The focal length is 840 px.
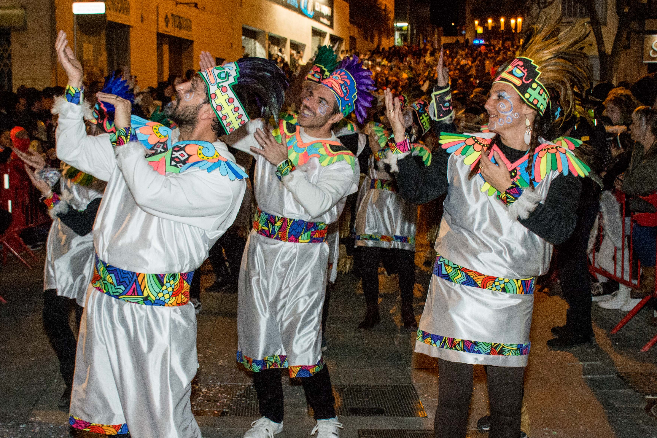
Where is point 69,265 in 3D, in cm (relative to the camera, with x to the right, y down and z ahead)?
(-148, 27, 472)

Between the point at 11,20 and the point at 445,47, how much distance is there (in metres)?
12.0

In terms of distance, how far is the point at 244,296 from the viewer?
15.2ft

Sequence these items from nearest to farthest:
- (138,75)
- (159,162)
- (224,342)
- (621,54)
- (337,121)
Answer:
1. (159,162)
2. (337,121)
3. (224,342)
4. (138,75)
5. (621,54)

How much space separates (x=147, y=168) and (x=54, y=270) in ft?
6.13

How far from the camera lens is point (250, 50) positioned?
29239 millimetres

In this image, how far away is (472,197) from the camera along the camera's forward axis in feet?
11.9

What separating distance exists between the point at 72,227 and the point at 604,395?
358cm

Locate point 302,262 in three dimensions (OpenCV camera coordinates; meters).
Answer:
(-0.14, 0.24, 4.56)

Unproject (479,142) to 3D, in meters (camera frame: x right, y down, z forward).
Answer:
(0.66, -0.34, 3.73)

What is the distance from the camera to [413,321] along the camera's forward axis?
7321mm

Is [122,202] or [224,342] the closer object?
[122,202]

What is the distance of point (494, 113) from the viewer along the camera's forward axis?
3695 millimetres

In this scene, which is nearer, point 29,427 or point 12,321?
point 29,427

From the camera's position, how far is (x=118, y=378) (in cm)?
337

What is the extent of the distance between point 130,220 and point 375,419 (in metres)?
2.42

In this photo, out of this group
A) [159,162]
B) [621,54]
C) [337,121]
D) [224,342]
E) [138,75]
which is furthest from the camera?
[621,54]

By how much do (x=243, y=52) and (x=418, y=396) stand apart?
2297 centimetres

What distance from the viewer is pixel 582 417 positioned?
5.18 meters

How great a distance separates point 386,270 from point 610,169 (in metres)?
2.59

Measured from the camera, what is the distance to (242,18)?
88.7ft

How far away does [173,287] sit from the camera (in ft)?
11.1

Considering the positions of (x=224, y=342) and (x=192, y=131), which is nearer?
(x=192, y=131)
